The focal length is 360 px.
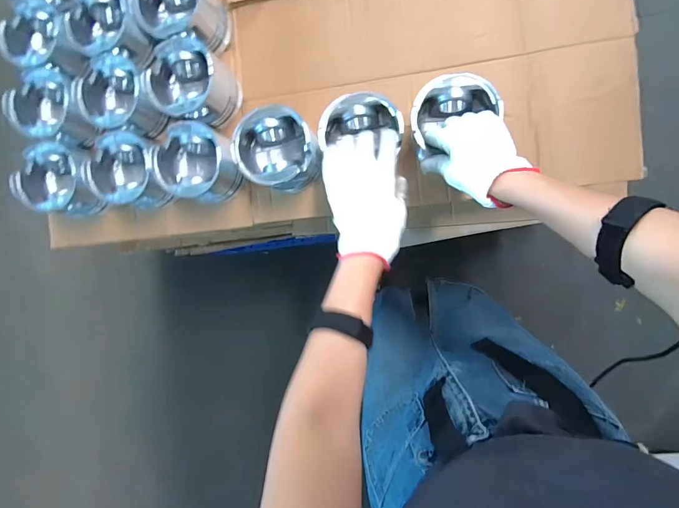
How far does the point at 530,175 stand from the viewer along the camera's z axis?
14.49 inches

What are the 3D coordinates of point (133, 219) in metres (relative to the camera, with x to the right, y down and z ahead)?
(-0.372, -0.063, 0.659)

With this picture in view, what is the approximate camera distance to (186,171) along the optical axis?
58.7cm

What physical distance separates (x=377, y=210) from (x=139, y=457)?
7.016 feet

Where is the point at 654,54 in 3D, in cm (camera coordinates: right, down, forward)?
(121.4, -77.0, 139.0)

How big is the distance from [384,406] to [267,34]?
0.631m

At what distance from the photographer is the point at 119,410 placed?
1.792 m

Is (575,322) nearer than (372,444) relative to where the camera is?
No

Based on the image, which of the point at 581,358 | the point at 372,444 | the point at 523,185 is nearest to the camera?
the point at 523,185

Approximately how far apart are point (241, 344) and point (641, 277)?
6.177 ft

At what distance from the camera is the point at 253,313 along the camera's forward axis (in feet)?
6.290

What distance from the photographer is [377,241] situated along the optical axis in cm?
43.8

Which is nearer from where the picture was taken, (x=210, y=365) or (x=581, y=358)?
(x=581, y=358)

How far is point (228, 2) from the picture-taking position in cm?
60.2

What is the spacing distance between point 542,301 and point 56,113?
142.8 cm

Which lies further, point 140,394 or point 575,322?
point 140,394

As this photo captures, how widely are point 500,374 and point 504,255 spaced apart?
969 millimetres

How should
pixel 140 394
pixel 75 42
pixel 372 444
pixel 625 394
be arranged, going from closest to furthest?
pixel 372 444
pixel 75 42
pixel 625 394
pixel 140 394

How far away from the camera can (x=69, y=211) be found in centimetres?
62.0

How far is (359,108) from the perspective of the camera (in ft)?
1.656

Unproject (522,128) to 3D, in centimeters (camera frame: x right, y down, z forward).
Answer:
(27.6, -19.0, 54.4)

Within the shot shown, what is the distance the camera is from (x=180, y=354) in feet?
5.769

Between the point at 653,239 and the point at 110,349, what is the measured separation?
1.993m
